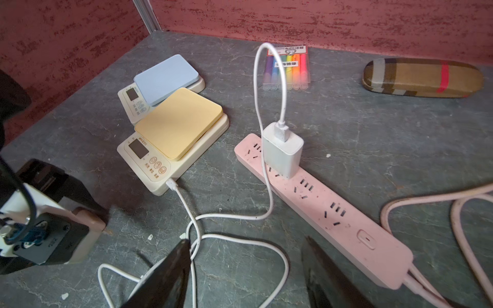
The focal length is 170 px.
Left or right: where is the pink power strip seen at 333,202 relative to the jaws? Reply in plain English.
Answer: I'd say right.
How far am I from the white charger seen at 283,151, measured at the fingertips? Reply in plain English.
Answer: Distance is 11.3 centimeters.
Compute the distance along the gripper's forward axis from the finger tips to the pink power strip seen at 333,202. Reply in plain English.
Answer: 9.7 centimeters or so.
